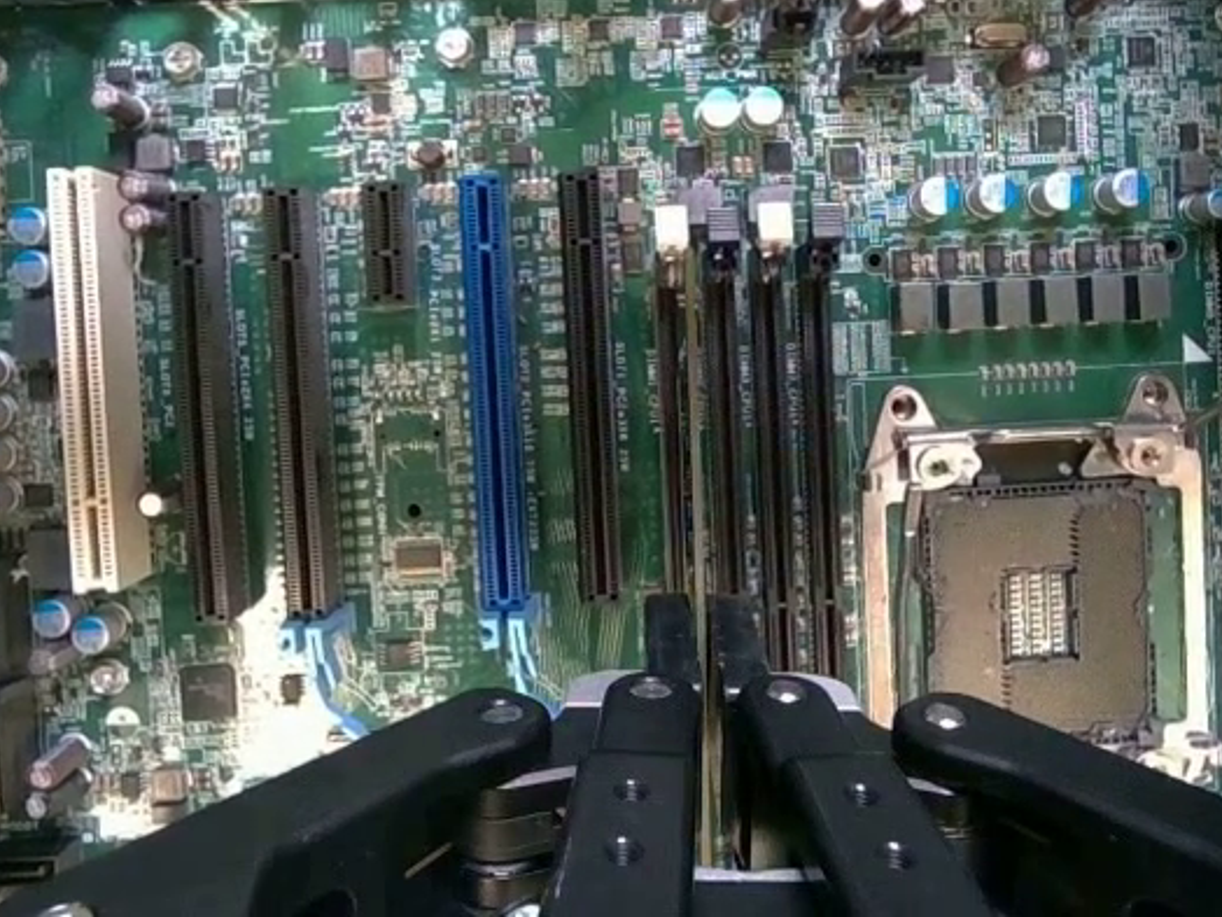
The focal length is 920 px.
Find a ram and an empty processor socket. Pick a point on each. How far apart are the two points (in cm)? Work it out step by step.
Ram: at (700, 502), depth: about 19.5 cm
Empty processor socket: at (1043, 579), depth: about 20.3 cm
Offset in the image plane: about 7.9 cm
Depth offset = 20.3 - 19.5 = 0.8 cm
Distance = sqrt(offset in the image plane^2 + depth offset^2) = sqrt(7.9^2 + 0.8^2) = 7.9 cm
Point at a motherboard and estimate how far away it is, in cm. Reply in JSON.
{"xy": [406, 498], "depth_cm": 20.2}
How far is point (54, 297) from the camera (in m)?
0.185
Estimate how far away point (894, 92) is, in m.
0.201
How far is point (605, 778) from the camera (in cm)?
8.8
